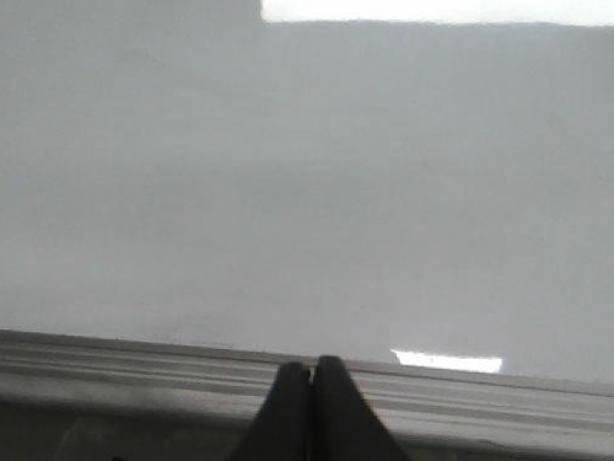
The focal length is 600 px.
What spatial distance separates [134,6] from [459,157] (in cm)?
10.5

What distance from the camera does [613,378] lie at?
0.16 meters

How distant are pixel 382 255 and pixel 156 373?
71 millimetres

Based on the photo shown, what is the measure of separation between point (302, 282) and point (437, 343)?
41 mm

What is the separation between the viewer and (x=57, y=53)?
0.18 meters

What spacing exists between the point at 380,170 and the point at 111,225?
7.9 cm

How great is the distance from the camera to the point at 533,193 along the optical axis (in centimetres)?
16.9

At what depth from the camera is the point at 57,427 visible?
0.18 metres

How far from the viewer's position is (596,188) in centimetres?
16.8

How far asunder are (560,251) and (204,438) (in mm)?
115

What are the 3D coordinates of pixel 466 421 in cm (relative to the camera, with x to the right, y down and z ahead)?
(4.2, 5.0, 15.8)

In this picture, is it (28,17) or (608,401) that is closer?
(608,401)

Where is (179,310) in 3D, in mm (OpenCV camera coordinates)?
(-36, 23, 171)

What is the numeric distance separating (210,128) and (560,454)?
13.0cm

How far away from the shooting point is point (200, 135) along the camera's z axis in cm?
17.5

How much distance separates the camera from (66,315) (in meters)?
0.17

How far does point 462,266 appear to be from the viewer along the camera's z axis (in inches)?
6.59

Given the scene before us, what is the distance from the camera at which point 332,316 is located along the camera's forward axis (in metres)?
0.17

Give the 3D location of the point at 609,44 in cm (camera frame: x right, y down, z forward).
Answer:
(8.6, -5.3, 17.2)
